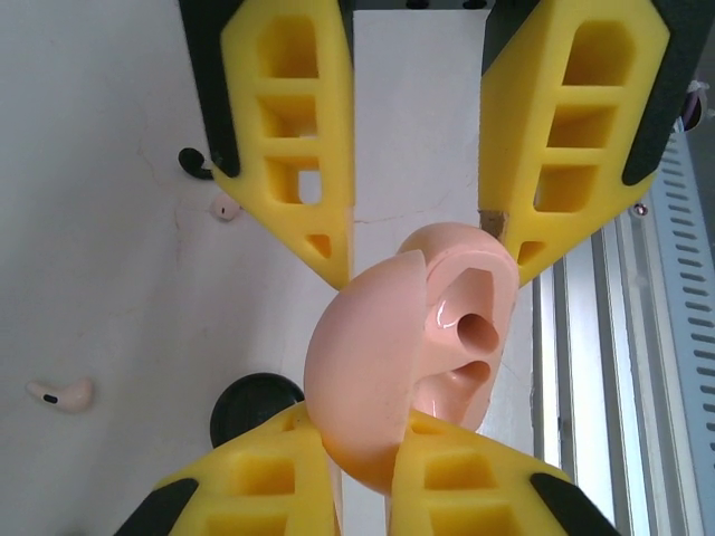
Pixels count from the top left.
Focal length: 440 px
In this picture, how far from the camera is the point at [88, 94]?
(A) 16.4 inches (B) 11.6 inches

(B) 11.6 inches

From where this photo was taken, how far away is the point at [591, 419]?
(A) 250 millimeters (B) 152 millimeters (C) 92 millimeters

(A) 250 millimeters

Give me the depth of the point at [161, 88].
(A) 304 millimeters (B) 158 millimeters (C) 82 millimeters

(A) 304 millimeters

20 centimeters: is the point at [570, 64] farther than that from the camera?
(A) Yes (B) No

(B) No

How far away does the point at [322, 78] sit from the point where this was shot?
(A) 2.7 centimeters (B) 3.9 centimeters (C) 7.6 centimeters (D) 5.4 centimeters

(C) 7.6 centimeters

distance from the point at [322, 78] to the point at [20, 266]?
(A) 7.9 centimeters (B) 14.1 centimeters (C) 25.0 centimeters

(C) 25.0 centimeters

